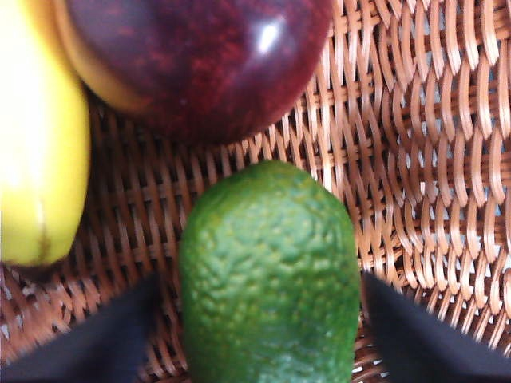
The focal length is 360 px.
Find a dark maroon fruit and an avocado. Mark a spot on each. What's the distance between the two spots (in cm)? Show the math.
Dark maroon fruit: pixel (200, 65), depth ≈ 7.5 cm
Avocado: pixel (267, 240), depth ≈ 8.5 cm
Gap across the image ≈ 4.0 cm
Depth gap = 8.5 − 7.5 = 1.0 cm
Distance = √(gap across the image² + depth gap²) = √(4.0² + 1.0²) = 4.1 cm
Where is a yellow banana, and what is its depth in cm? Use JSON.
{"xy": [40, 144], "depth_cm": 9.1}
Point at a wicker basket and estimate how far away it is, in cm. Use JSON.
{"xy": [431, 120], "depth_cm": 12.3}
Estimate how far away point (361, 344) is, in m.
0.145
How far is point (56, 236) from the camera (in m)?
0.098
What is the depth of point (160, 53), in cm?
7.4
